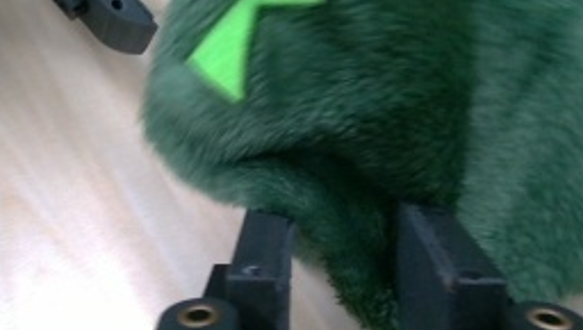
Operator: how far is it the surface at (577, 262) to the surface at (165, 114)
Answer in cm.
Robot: 8.6 centimeters
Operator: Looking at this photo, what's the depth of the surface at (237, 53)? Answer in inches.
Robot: 3.5 inches
